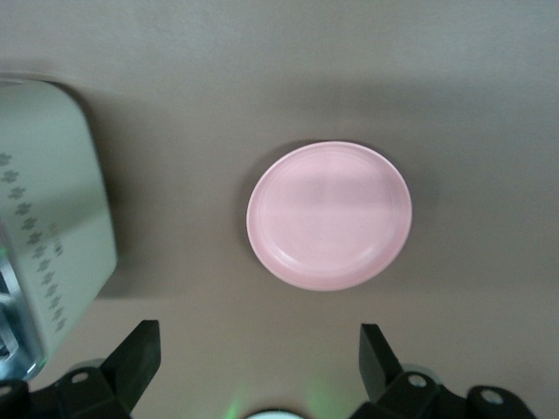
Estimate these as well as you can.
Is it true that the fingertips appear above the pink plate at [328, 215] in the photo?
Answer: nope
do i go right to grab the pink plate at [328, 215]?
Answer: yep
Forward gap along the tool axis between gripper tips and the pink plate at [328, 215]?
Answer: 0.270m
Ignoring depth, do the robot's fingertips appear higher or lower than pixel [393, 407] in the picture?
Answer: higher
